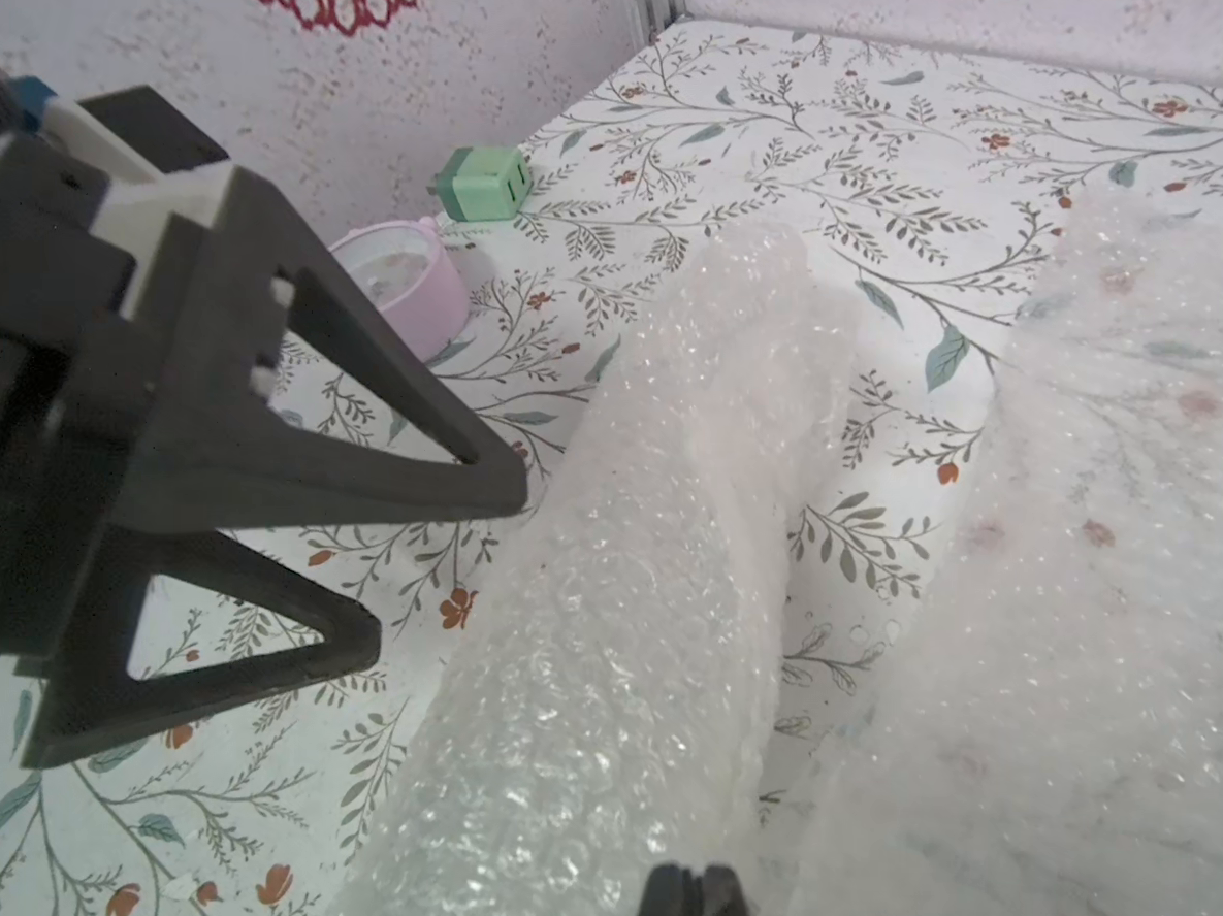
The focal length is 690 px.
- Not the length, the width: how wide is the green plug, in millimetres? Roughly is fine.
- About 59 mm
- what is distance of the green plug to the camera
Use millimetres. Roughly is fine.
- About 424 mm
